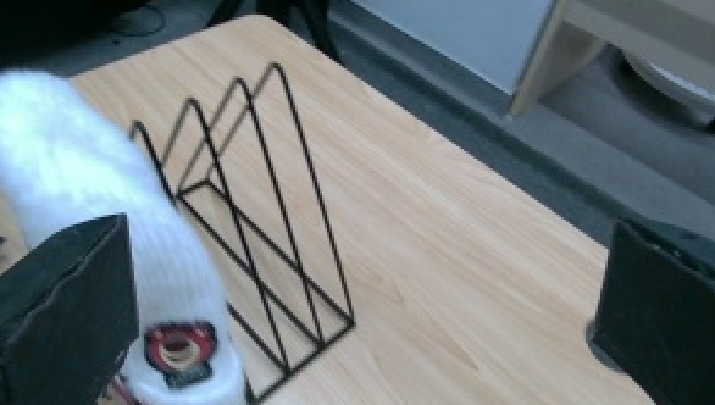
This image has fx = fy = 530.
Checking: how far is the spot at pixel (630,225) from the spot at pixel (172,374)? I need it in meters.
They're about 0.25 m apart.
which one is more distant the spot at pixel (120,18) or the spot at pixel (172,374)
That's the spot at pixel (120,18).
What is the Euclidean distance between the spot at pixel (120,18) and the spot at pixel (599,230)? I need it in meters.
Straight line: 1.58 m.
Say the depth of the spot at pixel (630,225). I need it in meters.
That's 0.09 m.
